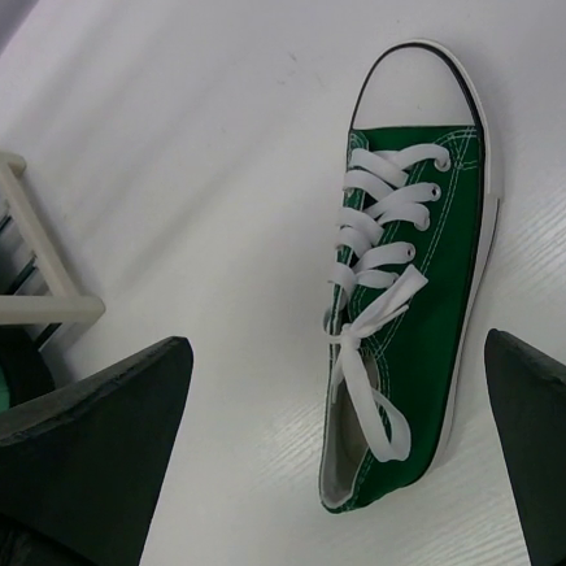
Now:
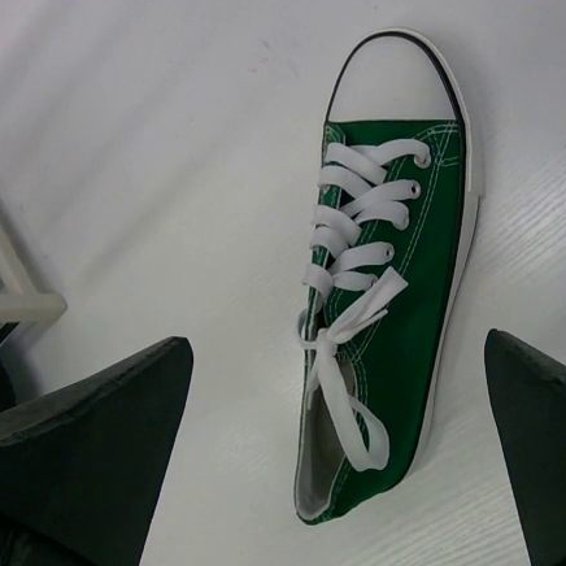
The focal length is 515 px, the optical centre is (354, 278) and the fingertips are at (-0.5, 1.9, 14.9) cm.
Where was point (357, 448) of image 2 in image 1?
[380, 440]
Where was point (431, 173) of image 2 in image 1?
[451, 176]
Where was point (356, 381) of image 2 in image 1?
[379, 375]
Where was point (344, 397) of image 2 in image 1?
[367, 390]
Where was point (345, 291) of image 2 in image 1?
[369, 288]
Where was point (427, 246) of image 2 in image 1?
[448, 245]
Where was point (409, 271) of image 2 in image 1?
[430, 270]
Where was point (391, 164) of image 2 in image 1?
[412, 168]
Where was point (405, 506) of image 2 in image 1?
[427, 502]
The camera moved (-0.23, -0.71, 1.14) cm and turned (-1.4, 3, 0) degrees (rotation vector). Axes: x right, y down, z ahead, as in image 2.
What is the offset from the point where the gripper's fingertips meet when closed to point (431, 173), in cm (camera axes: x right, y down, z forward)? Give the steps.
Same point in image 1: (451, 176)
Lens distortion: small
Without the rotation = (451, 176) rotated by (1.4, -3, 0) degrees = (424, 164)
Shift in y = 164 - 173 = -9 px, too small to triangulate
Depth by eye ≈ 26.4 cm
Right of the camera = (x - centre x) * depth / focal length = (431 - 354) * 26.4 / 515 = 3.9 cm
Down from the camera = (y - centre y) * depth / focal length = (173 - 278) * 26.4 / 515 = -5.4 cm
From the fingertips = (right, down, depth) - fingertips = (3.9, -5.4, 26.4) - (-0.5, 1.9, 14.9) = (4.4, -7.3, 11.5) cm
Between the fingers? no
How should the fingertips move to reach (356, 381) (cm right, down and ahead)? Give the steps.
Same point in image 1: (379, 375)
Lens distortion: small
Without the rotation = (379, 375) rotated by (1.4, -3, 0) degrees = (352, 362)
Shift in y = 362 - 381 = -19 px
Pixels from centre = 362 - 278 = 84 px
Depth = (focal length * move down - pixels from centre * move ahead) / shift = (515 * (-0.71) - 84 * 1.14) / (-19) = (-365.65 - 95.76) / (-19) = -461.41 / (-19) = 24.3 cm
Right of the camera = (x - centre x) * depth / focal length = (356 - 354) * 24.3 / 515 = 0.1 cm
Down from the camera = (y - centre y) * depth / focal length = (381 - 278) * 24.3 / 515 = 4.9 cm
From the fingertips = (right, down, depth) - fingertips = (0.1, 4.9, 24.3) - (-0.5, 1.9, 14.9) = (0.6, 3.0, 9.4) cm
Between the fingers? no
